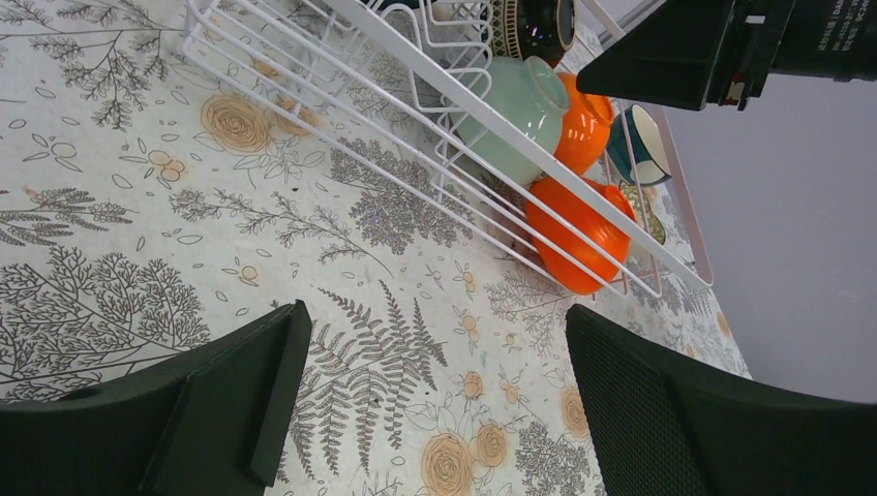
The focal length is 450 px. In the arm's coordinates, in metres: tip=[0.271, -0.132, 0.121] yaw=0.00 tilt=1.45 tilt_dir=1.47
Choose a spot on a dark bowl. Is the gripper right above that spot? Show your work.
Dark bowl: at (534, 23)
Where the gripper would land: (293, 379)
Error right in the picture ≈ 0.123 m
Error up in the picture ≈ 0.313 m
Picture right, in the arm's axes = (cos(yaw), sin(yaw)) = (cos(0.00), sin(0.00)) = (1.000, 0.000)
Picture up, in the arm's axes = (-sin(yaw), cos(yaw)) = (0.000, 1.000)
Move = error right × picture right + error up × picture up = 0.123 × (1.000, 0.000) + 0.313 × (0.000, 1.000) = (0.123, 0.313) m
New position = tip + move = (0.271, -0.132) + (0.123, 0.313) = (0.394, 0.181) m
Length of the move = √(0.123² + 0.313²) = 0.336 m
Lined up (within 0.02 m)? 0.336 ≥ 0.02, so no
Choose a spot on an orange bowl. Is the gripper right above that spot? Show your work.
Orange bowl: at (582, 279)
Where the gripper would land: (293, 379)
Error right in the picture ≈ 0.213 m
Error up in the picture ≈ 0.110 m
Picture right, in the arm's axes = (cos(yaw), sin(yaw)) = (cos(0.00), sin(0.00)) = (1.000, 0.000)
Picture up, in the arm's axes = (-sin(yaw), cos(yaw)) = (0.000, 1.000)
Move = error right × picture right + error up × picture up = 0.213 × (1.000, 0.000) + 0.110 × (0.000, 1.000) = (0.213, 0.110) m
New position = tip + move = (0.271, -0.132) + (0.213, 0.110) = (0.484, -0.022) m
Length of the move = √(0.213² + 0.110²) = 0.240 m
Lined up (within 0.02 m)? 0.240 ≥ 0.02, so no
